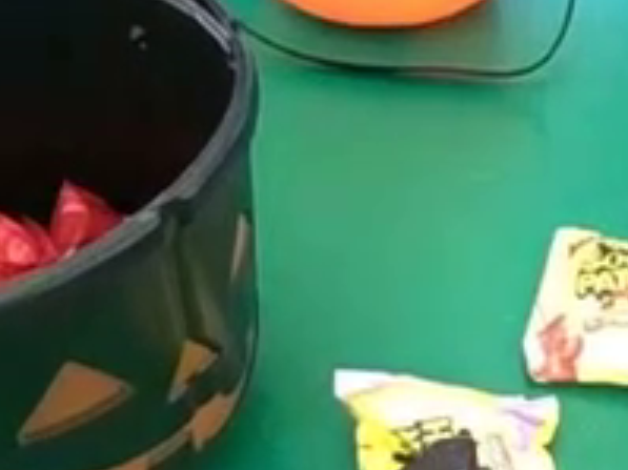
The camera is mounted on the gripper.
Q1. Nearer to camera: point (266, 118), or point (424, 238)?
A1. point (424, 238)

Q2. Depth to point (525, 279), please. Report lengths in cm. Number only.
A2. 41.4

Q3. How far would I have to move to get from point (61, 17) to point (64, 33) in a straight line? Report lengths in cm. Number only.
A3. 0.5

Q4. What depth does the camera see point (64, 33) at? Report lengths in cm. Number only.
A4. 37.2

